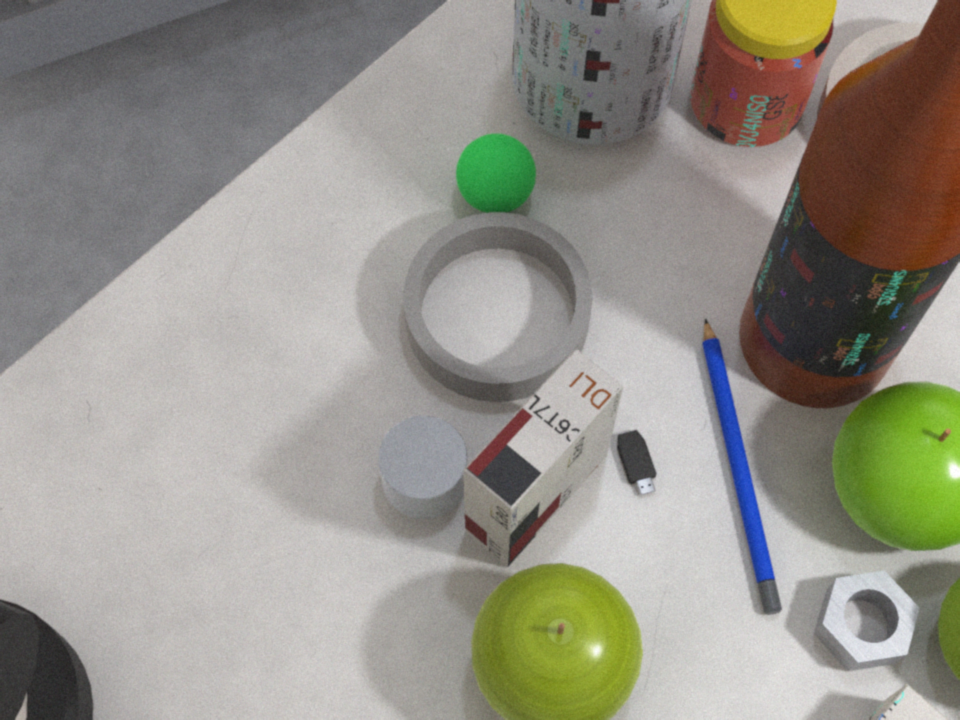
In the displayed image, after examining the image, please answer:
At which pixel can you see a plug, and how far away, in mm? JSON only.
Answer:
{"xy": [636, 461], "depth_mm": 712}

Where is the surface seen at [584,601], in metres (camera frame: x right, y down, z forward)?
(0.043, 0.101, 0.625)

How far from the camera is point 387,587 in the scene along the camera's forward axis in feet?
2.27

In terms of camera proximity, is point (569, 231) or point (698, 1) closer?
point (569, 231)

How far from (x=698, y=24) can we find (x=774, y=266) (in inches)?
8.37

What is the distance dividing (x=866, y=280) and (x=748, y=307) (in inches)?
4.71

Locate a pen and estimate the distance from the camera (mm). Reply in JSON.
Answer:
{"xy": [741, 473], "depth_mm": 707}

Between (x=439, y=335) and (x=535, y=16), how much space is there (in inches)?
6.33

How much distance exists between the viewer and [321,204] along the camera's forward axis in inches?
30.40

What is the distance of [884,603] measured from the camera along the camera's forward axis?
680 millimetres

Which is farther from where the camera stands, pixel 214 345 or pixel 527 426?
pixel 214 345

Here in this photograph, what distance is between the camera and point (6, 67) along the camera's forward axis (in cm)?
176.2

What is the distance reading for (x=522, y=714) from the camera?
62.3 cm

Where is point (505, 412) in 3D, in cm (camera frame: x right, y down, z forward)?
(1.2, 2.5, 72.8)

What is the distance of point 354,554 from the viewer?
27.54 inches

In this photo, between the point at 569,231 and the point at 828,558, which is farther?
the point at 569,231

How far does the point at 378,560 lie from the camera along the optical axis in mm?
699

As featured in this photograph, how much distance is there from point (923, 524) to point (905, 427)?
43mm

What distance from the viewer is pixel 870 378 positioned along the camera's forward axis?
70.3 centimetres
